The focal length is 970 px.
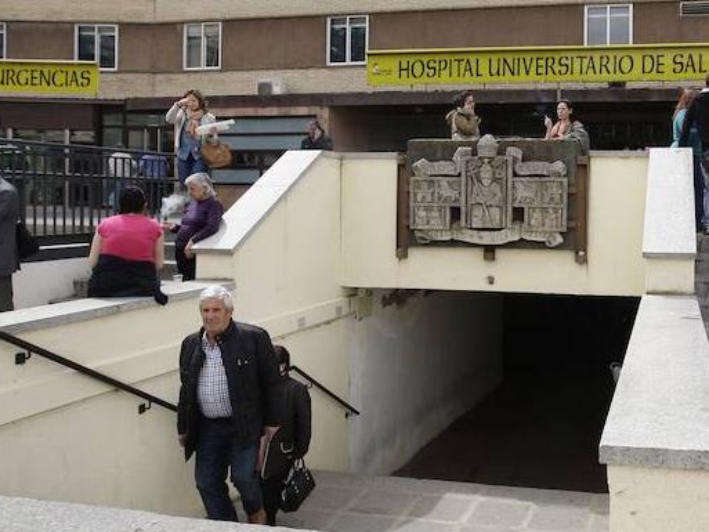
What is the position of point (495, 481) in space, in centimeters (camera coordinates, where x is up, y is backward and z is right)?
(-309, -1391, 202)

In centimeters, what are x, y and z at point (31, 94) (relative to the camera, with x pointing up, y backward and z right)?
(443, -2529, -837)

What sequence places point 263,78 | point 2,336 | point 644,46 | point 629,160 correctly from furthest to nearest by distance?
point 263,78 → point 644,46 → point 629,160 → point 2,336

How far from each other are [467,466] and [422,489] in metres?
5.82

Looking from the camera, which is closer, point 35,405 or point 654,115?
point 35,405

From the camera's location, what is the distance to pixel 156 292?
741 cm

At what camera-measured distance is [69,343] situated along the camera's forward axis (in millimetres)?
6452

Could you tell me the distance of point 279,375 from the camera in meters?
6.33

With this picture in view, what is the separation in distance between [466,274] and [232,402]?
216 inches

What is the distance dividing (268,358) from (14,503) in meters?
2.34

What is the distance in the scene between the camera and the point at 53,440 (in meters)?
6.26

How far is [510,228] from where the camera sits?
10829mm

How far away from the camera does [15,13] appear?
93.6 ft

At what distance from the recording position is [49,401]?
6218 mm

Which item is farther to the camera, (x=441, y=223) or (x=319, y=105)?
(x=319, y=105)

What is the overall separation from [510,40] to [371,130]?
16.0 feet

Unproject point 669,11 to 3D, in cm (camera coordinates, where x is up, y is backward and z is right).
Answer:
(617, -2352, 765)

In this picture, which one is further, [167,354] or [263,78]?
[263,78]

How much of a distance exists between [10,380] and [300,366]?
4822 millimetres

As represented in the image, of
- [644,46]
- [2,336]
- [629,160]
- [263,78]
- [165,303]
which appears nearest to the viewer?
[2,336]

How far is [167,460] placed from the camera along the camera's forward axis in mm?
7669

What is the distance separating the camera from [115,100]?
25869 mm

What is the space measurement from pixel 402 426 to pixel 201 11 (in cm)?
1692
